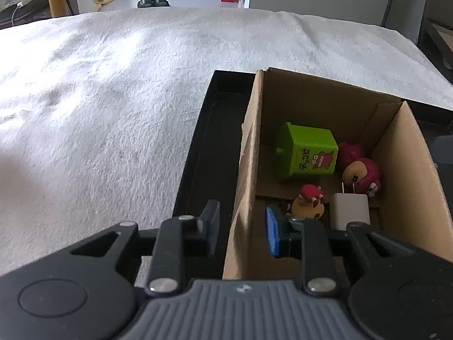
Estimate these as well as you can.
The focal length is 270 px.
width of the green cube @ column 305, row 151 less than 91 mm?
yes
Versus the green cube @ column 305, row 151, is the cardboard box @ column 414, row 211 further right or further left in the image?
right
The cardboard box @ column 414, row 211 is fixed in place; which horizontal direction should the black tray @ column 210, row 172 be shifted to reach it?
right
Within the camera frame, is the green cube @ column 305, row 151 situated up or down from the white plug block @ column 347, row 207?
up
